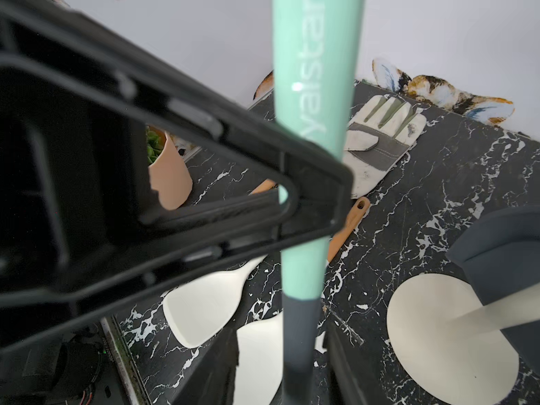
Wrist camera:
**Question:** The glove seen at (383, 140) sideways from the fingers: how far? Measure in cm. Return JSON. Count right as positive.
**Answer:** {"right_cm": 19.7}

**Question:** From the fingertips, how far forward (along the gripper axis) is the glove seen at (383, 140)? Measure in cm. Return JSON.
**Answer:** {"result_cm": 40.1}

